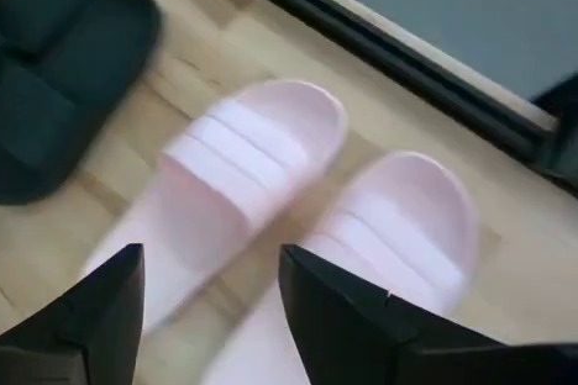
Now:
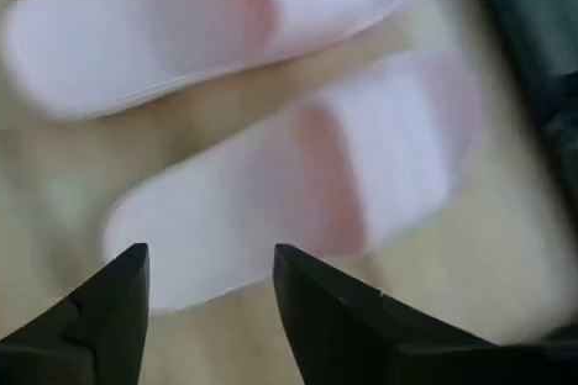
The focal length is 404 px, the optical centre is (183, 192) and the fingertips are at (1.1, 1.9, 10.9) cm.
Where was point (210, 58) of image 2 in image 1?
[213, 251]
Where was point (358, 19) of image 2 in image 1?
[314, 167]
